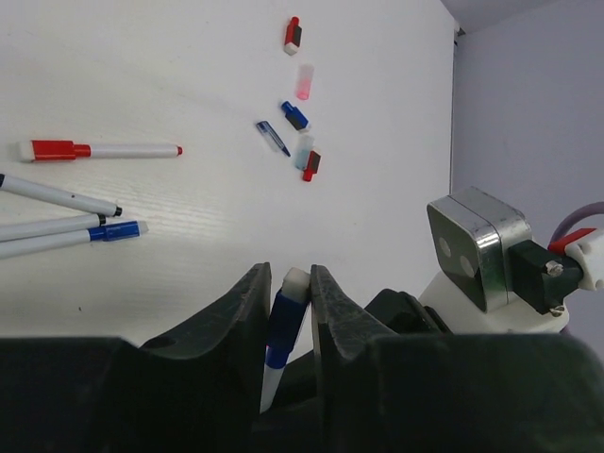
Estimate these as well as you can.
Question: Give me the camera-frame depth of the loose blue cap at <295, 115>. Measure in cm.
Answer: The depth is 39.4 cm.

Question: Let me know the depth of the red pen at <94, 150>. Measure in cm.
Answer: 26.0 cm.

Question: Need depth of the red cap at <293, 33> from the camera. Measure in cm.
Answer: Depth: 39.5 cm.

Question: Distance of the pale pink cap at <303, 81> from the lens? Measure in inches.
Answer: The camera is 16.5 in from the pale pink cap at <303, 81>.

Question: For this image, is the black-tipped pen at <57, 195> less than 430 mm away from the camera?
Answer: Yes.

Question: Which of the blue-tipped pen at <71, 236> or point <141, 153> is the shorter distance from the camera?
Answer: The blue-tipped pen at <71, 236>, it seems.

